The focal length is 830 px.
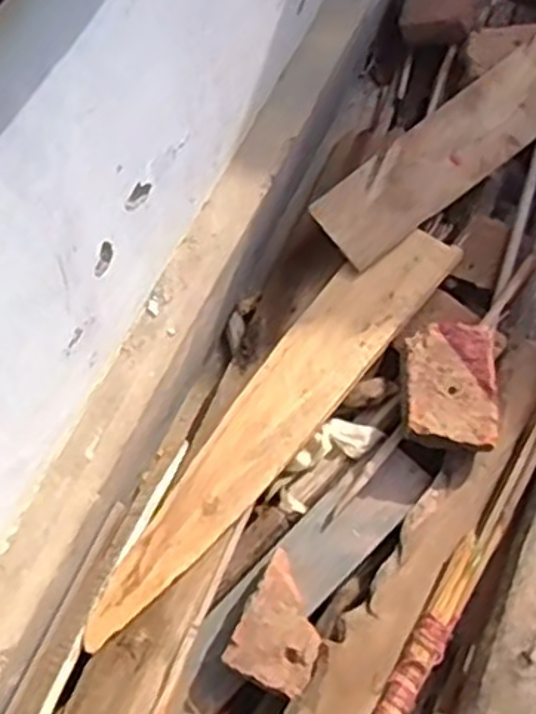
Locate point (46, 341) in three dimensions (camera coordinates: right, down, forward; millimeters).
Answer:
(-211, -17, 794)

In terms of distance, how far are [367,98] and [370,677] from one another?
3.006 ft

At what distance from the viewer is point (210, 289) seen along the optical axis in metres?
1.055

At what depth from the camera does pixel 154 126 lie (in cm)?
82.0

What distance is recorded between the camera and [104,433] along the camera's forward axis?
3.214ft

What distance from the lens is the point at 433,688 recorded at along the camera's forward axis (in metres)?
1.059

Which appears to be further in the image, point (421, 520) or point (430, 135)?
point (430, 135)

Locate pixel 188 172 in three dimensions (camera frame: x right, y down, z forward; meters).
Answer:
(-0.095, -0.222, 0.984)

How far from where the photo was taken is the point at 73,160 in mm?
676

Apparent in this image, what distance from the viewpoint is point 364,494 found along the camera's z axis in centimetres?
107.5

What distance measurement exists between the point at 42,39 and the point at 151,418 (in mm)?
550

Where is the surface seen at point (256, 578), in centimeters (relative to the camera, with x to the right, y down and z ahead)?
(-1.4, 26.8, 104.2)

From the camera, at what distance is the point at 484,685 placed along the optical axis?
0.951 meters

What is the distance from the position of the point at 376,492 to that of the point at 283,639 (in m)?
0.216

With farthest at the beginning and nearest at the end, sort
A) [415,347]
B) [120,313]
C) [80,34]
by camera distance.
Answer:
[415,347] > [120,313] > [80,34]

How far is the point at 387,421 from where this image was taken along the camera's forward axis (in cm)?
109.3

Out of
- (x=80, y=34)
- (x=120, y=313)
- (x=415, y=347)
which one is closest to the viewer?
(x=80, y=34)

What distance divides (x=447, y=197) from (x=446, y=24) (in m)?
0.341

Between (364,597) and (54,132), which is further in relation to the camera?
(364,597)

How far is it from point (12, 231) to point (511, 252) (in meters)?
0.794

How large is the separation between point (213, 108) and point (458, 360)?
0.439 meters

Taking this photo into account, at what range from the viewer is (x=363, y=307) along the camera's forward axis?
1140 millimetres

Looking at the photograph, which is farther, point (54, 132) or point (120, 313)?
point (120, 313)
